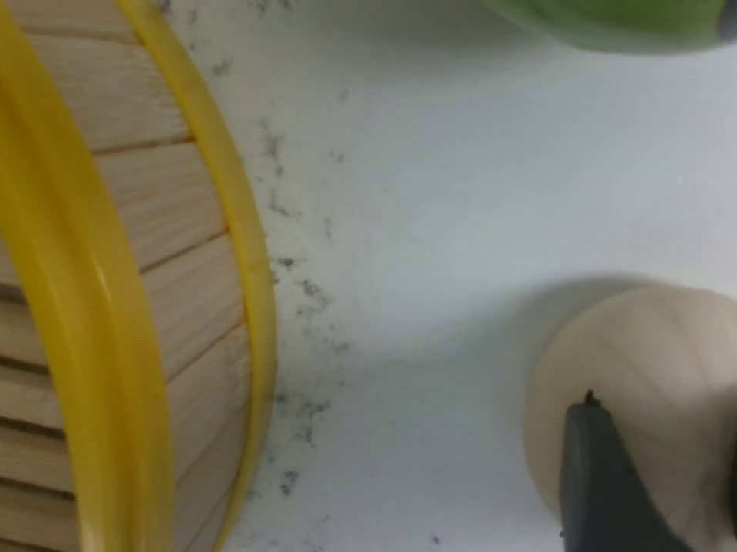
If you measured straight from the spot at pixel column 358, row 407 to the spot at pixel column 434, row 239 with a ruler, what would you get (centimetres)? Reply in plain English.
Going straight from the spot at pixel column 358, row 407 to the spot at pixel column 434, row 239 covers 4.3 centimeters.
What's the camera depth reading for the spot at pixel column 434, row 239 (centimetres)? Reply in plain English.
From where the picture was taken, the spot at pixel column 434, row 239 is about 14.6 centimeters away.
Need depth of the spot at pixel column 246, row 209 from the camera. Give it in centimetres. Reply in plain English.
The z-distance from the camera to the spot at pixel column 246, row 209 is 14.6 centimeters.
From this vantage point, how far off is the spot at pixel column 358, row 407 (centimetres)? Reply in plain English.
The spot at pixel column 358, row 407 is at a depth of 15.9 centimeters.
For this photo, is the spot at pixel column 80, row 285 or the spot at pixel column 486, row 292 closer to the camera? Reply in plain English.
For the spot at pixel column 80, row 285 versus the spot at pixel column 486, row 292, closer to the camera is the spot at pixel column 80, row 285.
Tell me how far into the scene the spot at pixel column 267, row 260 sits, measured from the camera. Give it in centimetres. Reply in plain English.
The spot at pixel column 267, row 260 is at a depth of 15.4 centimeters.
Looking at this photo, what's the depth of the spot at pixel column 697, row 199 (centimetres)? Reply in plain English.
Measured from the camera, the spot at pixel column 697, row 199 is 13.3 centimeters away.
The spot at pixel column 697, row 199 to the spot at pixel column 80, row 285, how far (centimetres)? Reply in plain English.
Between the spot at pixel column 697, row 199 and the spot at pixel column 80, row 285, the distance is 11.0 centimeters.
